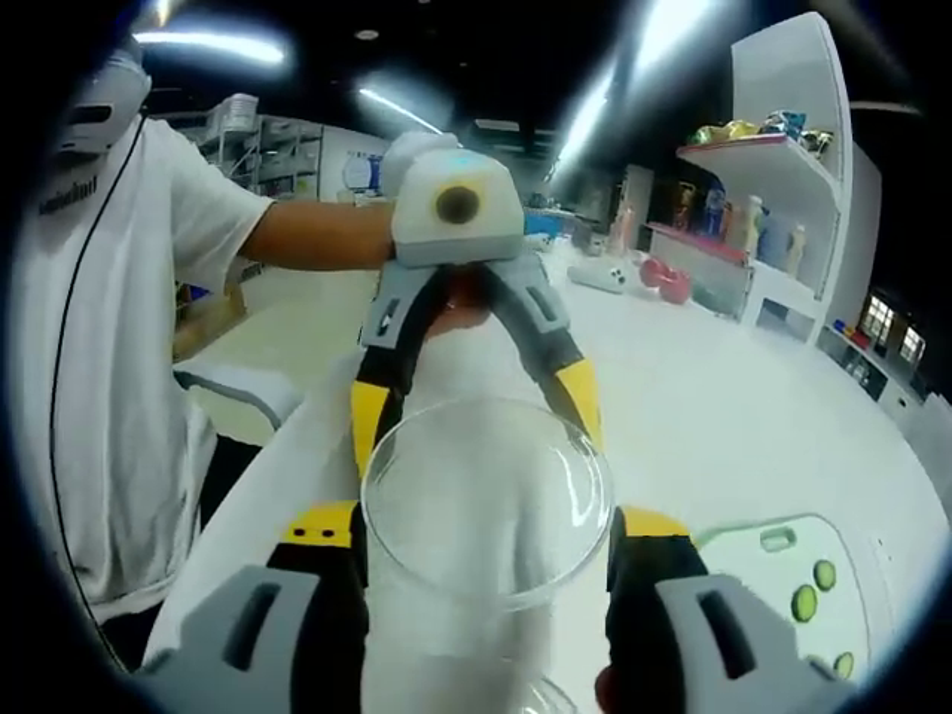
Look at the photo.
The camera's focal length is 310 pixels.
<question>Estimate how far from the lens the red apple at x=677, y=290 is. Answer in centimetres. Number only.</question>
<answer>58.2</answer>
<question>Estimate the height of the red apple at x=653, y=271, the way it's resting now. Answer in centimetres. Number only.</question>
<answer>7.7</answer>
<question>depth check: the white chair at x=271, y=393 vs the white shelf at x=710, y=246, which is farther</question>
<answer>white shelf</answer>
